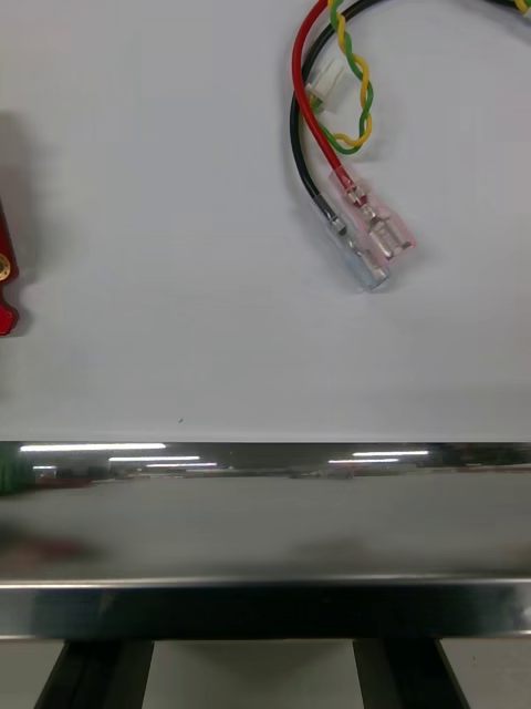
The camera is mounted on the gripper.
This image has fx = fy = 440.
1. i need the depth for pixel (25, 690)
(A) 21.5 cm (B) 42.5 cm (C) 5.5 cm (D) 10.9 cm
D
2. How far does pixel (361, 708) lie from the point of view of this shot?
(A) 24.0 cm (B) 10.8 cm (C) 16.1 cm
B
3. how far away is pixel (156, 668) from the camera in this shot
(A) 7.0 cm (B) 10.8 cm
B
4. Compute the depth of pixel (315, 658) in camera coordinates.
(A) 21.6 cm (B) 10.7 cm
B
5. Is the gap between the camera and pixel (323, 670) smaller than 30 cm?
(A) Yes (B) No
A
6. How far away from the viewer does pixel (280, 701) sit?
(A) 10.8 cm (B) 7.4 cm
A
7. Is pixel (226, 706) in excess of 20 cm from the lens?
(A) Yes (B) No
B
